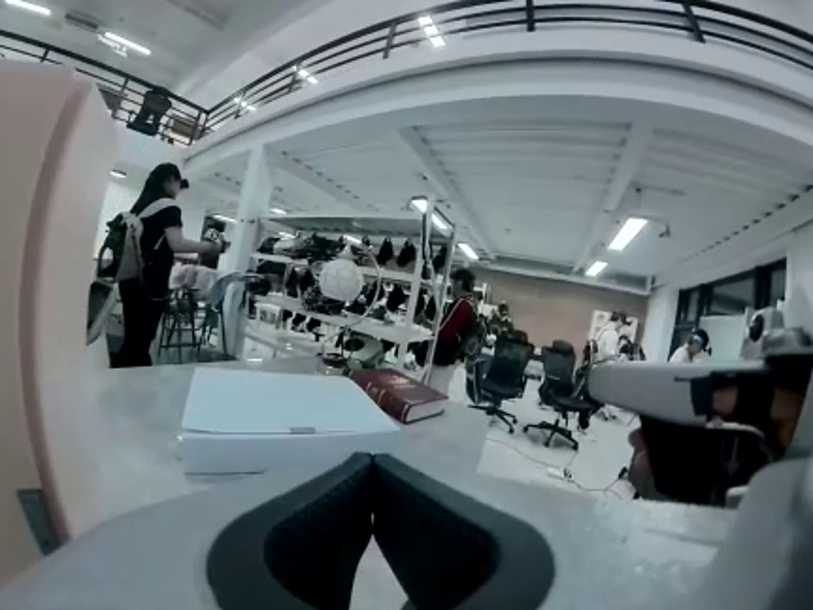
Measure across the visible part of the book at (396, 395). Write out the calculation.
Real size ~ 23.7 cm
Opposite edges: (351, 372), (436, 415)
Size in the image = sqrt((436 - 351)**2 + (415 - 372)**2) = 95 px
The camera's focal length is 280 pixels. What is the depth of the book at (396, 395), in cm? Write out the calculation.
Depth = focal length * real size / size in the image = 280 * 23.7 / 95 = 69.9 cm
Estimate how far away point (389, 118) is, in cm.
196.8
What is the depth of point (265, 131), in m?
2.710
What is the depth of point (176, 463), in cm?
31.3
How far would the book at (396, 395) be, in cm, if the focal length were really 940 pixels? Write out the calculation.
Depth = focal length * real size / size in the image = 940 * 23.7 / 95 = 234.5 cm
